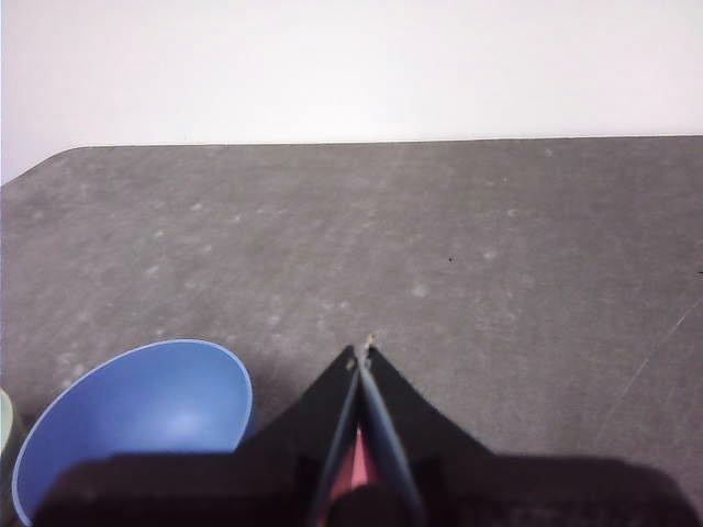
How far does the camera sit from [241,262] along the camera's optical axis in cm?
57.2

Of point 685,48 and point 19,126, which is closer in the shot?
point 685,48

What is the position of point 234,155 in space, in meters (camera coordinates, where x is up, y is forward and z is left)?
(0.178, 0.828, 0.210)

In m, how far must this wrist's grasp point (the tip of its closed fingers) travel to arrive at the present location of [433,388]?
0.284

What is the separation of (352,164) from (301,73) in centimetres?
16.5

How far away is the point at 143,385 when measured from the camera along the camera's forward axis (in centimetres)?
38.1

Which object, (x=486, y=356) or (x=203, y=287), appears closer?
(x=486, y=356)

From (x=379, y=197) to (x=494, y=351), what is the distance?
0.968ft

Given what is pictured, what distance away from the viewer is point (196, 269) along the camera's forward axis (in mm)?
574

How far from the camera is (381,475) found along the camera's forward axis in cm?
9.9

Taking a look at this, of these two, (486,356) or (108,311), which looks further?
(108,311)

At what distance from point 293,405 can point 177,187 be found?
73.1cm

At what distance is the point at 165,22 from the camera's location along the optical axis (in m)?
0.773

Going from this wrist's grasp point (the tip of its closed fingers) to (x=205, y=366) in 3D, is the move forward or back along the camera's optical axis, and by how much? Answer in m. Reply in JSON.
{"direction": "forward", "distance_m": 0.253}

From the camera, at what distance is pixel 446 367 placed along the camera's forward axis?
0.406 meters

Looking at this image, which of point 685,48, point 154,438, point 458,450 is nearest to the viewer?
point 458,450

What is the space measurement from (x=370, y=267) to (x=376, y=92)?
0.339 m

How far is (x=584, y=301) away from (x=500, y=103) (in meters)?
0.369

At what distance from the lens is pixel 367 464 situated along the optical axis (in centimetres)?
10.8

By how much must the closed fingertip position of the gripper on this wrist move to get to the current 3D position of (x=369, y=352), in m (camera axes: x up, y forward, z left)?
(0.007, 0.002, -0.001)

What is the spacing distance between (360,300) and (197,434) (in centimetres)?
19.0

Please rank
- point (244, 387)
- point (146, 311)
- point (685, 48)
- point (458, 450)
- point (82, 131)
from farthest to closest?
point (82, 131) > point (685, 48) > point (146, 311) > point (244, 387) > point (458, 450)

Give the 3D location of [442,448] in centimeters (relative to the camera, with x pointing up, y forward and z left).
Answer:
(-3.0, 8.0, -1.3)

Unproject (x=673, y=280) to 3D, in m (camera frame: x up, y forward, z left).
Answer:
(-0.017, 0.444, -0.279)

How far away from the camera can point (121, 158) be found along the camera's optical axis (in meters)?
0.891

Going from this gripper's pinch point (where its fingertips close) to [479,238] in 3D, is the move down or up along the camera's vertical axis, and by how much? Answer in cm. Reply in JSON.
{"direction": "up", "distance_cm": 5.5}

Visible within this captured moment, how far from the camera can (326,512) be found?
8.0 centimetres
